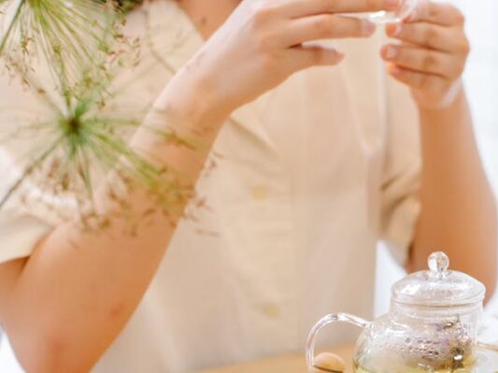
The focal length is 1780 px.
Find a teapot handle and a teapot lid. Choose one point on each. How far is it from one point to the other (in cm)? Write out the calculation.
Teapot handle: pixel (324, 323), depth: about 138.2 cm
Teapot lid: pixel (438, 286), depth: about 135.1 cm
Difference across the image: about 9.3 cm
Depth difference = 138.2 - 135.1 = 3.1 cm
Total distance = sqrt(difference across the image^2 + depth difference^2) = sqrt(9.3^2 + 3.1^2) = 9.8 cm
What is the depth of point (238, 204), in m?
1.803
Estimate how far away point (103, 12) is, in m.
1.225
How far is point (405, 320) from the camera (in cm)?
135.2
